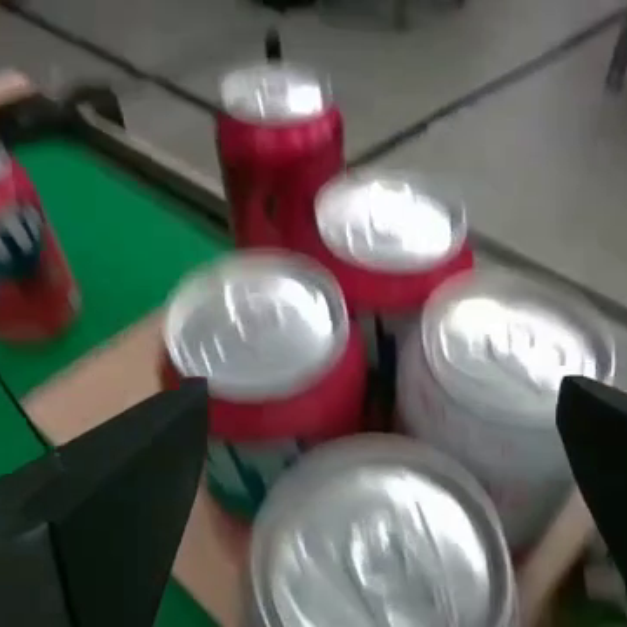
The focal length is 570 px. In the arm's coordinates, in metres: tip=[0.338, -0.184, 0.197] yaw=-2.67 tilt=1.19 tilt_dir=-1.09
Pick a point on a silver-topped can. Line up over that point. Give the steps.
Silver-topped can: at (378, 554)
Where the gripper would land: (394, 487)
Gap right in the picture ≈ -0.004 m
Gap up in the picture ≈ -0.015 m
Picture right, in the arm's axes = (cos(yaw), sin(yaw)) = (cos(-2.67), sin(-2.67)) = (-0.891, -0.454)
Picture up, in the arm's axes = (-sin(yaw), cos(yaw)) = (0.454, -0.891)
Move = gap right · picture right + gap up · picture up = -0.004 · (-0.891, -0.454) + (-0.015) · (0.454, -0.891) = (-0.003, 0.015) m
New position = tip + move = (0.338, -0.184) + (-0.003, 0.015) = (0.335, -0.169) m
Length of the move = √((-0.003)² + 0.015²) = 0.015 m
Lined up already (within 0.02 m)? 0.015 < 0.02, so yes
